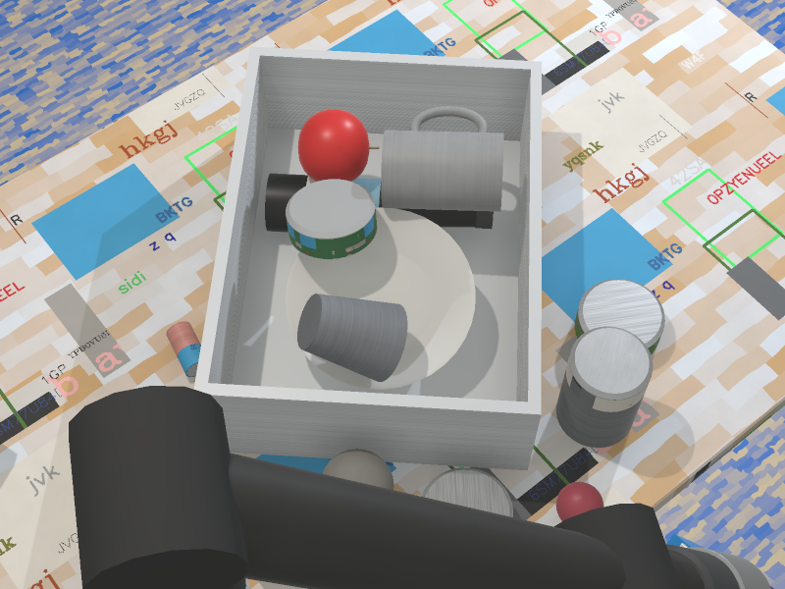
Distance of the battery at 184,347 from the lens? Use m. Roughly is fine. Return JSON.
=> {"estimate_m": 1.2}
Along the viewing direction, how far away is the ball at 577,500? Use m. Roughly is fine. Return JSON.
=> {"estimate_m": 1.1}
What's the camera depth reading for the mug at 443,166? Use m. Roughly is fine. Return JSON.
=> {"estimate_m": 1.2}
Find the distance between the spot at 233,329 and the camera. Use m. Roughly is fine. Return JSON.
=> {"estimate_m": 1.2}
